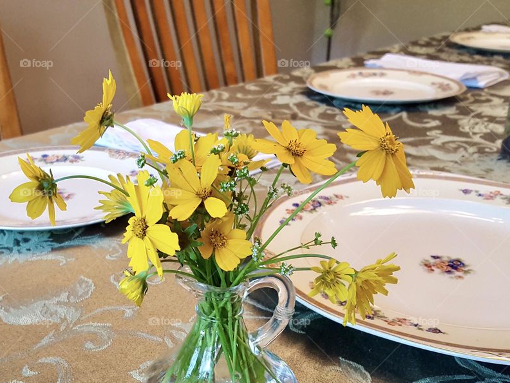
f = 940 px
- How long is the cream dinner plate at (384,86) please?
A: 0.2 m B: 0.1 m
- A: 0.2 m
